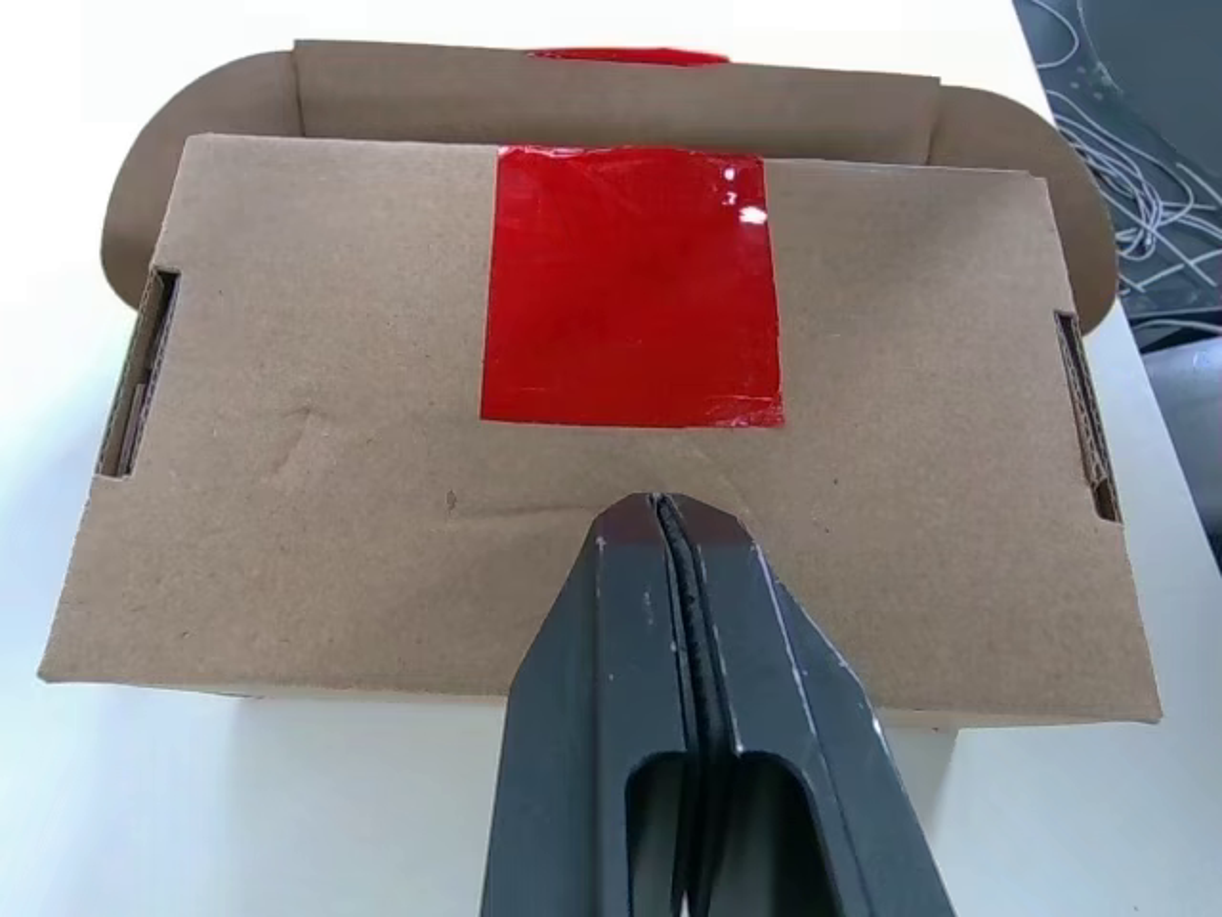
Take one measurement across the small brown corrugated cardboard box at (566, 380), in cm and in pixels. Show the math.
Real size ≈ 14.4 cm
Opposite edges: (128, 361), (1093, 403)
Size in pixels = √((1093 − 128)² + (403 − 361)²) = 966 px
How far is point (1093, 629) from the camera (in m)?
0.102
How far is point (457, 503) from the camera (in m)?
0.104
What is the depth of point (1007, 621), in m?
0.102
